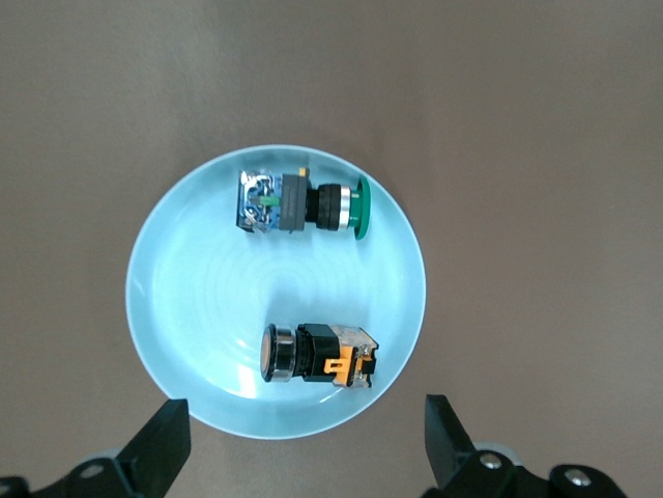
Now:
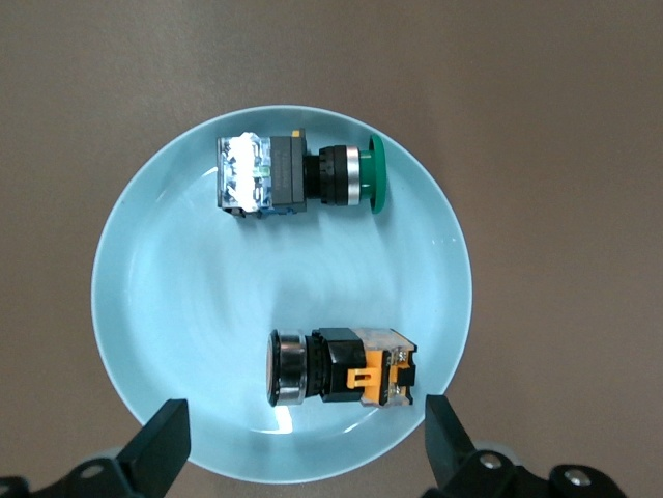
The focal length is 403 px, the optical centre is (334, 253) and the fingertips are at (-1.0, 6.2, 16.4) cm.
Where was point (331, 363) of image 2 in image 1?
[314, 354]
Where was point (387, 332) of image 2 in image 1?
[357, 330]
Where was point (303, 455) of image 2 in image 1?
[282, 419]
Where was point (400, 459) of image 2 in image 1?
[356, 426]
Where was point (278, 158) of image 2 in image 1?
[287, 192]
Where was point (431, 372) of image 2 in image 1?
[387, 364]
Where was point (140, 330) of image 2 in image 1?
[160, 313]
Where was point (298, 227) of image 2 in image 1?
[295, 242]
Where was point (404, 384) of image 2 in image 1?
[366, 372]
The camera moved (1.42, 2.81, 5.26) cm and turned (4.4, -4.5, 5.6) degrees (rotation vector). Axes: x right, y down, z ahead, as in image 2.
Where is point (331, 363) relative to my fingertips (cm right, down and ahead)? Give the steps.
Match in image 1: (314, 354)
Lens distortion: small
Without the rotation = (314, 354) rotated by (-4.4, 4.5, -5.6) degrees = (357, 388)
Shift in x = 357 - 331 = 26 px
Pixels from centre = 357 - 334 = 23 px
Depth = (focal length * move right - pixels from centre * move ahead) / shift = (403 * 1.42 - 23 * 5.26) / 26 = (572.26 - 120.98) / 26 = 451.28 / 26 = 17.4 cm
Right of the camera = (x - centre x) * depth / focal length = (331 - 334) * 17.4 / 403 = -0.1 cm
Down from the camera = (y - centre y) * depth / focal length = (363 - 253) * 17.4 / 403 = 4.7 cm
Offset = (right, down, depth) - fingertips = (-0.1, 4.7, 17.4) - (-1.0, 6.2, 16.4) = (0.9, -1.5, 1.0) cm
Between the fingers? maybe
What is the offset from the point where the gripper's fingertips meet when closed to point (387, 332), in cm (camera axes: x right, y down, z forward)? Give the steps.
Match in image 1: (357, 330)
Lens distortion: small
Without the rotation = (357, 330) rotated by (-4.4, 4.5, -5.6) degrees = (399, 359)
Shift in y = 359 - 332 = 27 px
Pixels from centre = 359 - 253 = 106 px
Depth = (focal length * move down - pixels from centre * move ahead) / shift = (403 * 2.81 - 106 * 5.26) / 27 = (1132.43 - 557.56) / 27 = 574.87 / 27 = 21.3 cm
Right of the camera = (x - centre x) * depth / focal length = (387 - 334) * 21.3 / 403 = 2.8 cm
Down from the camera = (y - centre y) * depth / focal length = (332 - 253) * 21.3 / 403 = 4.2 cm
Offset = (right, down, depth) - fingertips = (2.8, 4.2, 21.3) - (-1.0, 6.2, 16.4) = (3.8, -2.0, 4.9) cm
Between the fingers? no
